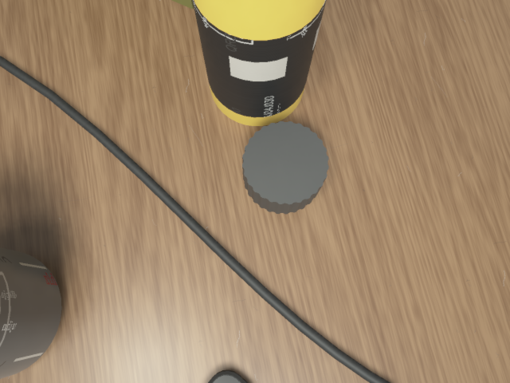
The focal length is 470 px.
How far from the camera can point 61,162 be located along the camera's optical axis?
30.1cm

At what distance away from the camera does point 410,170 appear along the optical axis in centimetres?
30.1

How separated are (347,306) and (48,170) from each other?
0.20 m

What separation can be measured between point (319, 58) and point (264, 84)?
0.281 ft

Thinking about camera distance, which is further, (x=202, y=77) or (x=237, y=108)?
(x=202, y=77)

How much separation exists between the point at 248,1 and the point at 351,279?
6.78 inches

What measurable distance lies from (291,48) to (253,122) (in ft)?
0.28

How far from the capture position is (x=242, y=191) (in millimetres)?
297

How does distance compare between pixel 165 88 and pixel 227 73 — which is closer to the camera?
pixel 227 73

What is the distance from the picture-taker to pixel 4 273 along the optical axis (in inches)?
8.70

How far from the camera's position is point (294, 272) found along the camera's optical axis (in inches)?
11.25

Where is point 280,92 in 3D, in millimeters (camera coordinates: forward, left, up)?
(263, -14, 55)

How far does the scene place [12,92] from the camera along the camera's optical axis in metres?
0.31

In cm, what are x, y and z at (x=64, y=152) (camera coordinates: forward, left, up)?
(30.2, 12.1, 2.5)

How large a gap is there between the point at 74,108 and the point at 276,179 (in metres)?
0.14

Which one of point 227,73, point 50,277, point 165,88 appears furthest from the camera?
point 165,88

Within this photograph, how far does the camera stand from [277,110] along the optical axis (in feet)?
0.94

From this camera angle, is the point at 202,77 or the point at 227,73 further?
the point at 202,77

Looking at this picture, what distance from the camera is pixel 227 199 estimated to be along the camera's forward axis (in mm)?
296

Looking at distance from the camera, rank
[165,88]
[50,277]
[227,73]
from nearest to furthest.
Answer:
[227,73] < [50,277] < [165,88]

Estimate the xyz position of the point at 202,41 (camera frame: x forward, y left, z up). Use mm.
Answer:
(242, 27, 77)

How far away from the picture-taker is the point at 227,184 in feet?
0.98

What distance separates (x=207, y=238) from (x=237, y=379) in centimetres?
8.1
